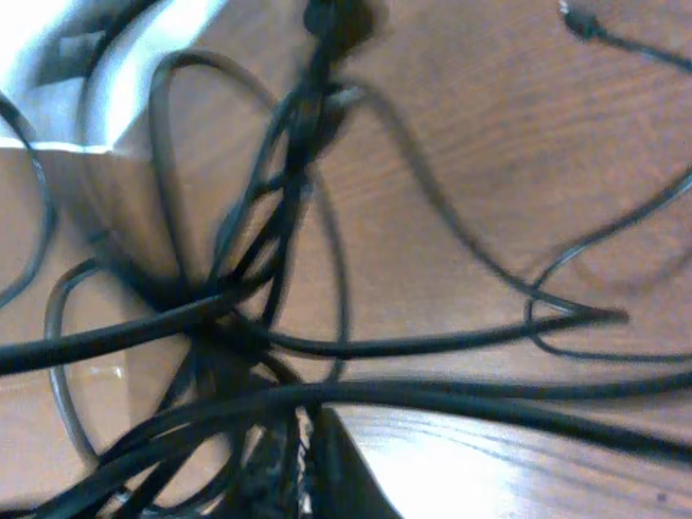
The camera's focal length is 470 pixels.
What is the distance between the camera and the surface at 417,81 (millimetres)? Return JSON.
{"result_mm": 295}
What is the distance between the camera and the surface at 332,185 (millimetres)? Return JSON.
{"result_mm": 363}
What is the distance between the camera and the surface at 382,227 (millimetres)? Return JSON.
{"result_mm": 323}
